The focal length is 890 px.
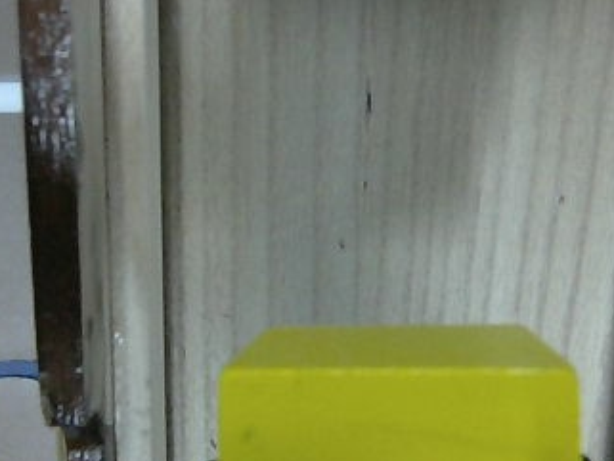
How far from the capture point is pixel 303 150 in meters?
0.244

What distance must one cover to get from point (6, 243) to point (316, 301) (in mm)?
172

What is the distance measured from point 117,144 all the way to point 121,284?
0.033 metres

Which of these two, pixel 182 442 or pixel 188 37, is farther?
pixel 182 442

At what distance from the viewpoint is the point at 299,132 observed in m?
0.243

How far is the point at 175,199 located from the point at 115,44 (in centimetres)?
6.2

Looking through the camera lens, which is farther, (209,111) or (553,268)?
(553,268)

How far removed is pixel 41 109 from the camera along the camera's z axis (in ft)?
0.542

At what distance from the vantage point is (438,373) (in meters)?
0.132

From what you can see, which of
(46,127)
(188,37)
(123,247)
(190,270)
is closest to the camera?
(46,127)

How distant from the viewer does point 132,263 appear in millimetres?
209

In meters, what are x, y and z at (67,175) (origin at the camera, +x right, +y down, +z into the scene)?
(-0.046, -0.011, 0.170)

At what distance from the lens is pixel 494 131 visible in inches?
9.73

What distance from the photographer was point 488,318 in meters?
0.264

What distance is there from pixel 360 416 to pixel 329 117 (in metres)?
0.124

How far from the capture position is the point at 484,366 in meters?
0.135

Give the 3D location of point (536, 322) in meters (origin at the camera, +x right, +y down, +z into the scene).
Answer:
(0.069, 0.027, 0.266)

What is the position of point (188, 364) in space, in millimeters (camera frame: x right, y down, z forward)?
(-34, 39, 261)

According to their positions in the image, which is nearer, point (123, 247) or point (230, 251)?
point (123, 247)

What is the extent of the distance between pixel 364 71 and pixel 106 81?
75 mm

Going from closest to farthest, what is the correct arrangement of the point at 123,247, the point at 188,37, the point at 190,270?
the point at 123,247, the point at 188,37, the point at 190,270

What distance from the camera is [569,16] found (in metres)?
0.239

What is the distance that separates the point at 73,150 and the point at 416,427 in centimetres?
8.3
